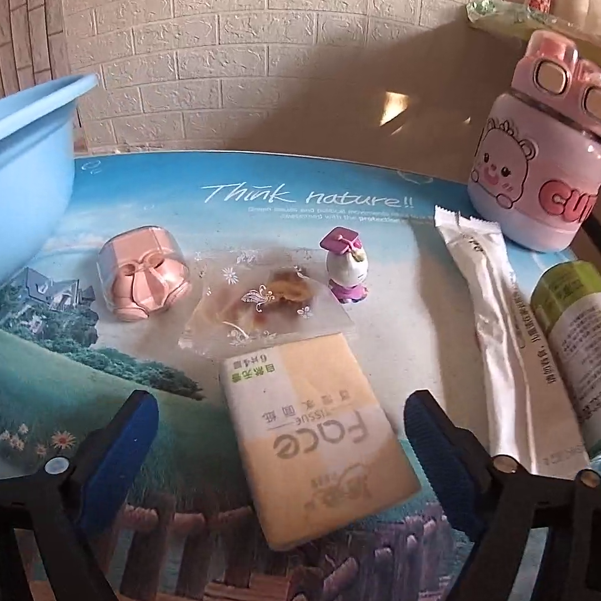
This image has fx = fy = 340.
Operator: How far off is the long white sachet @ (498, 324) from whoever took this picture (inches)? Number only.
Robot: 5.3
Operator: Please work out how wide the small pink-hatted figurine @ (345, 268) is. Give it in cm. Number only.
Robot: 1.8
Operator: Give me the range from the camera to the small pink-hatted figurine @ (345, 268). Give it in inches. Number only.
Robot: 5.6
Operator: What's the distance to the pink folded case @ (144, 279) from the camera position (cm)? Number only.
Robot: 13.5
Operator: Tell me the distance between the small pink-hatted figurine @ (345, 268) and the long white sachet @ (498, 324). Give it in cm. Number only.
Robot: 7.7
